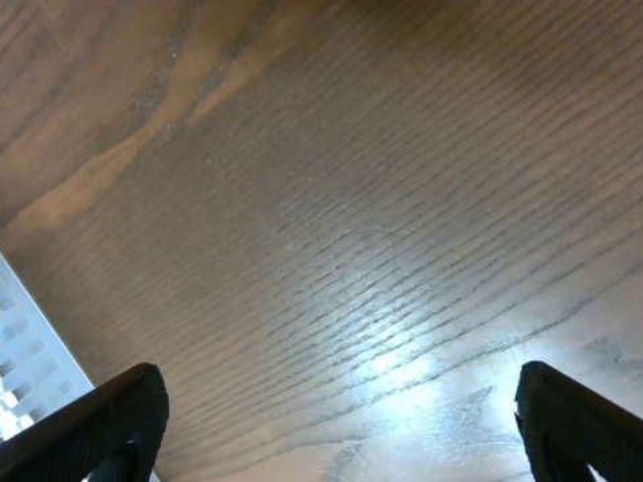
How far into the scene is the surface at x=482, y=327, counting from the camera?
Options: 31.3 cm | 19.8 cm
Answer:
19.8 cm
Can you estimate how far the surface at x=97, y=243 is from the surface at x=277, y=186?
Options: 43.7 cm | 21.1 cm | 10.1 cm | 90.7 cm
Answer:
10.1 cm
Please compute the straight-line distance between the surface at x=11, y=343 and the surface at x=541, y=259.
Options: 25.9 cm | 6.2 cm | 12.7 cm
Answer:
25.9 cm
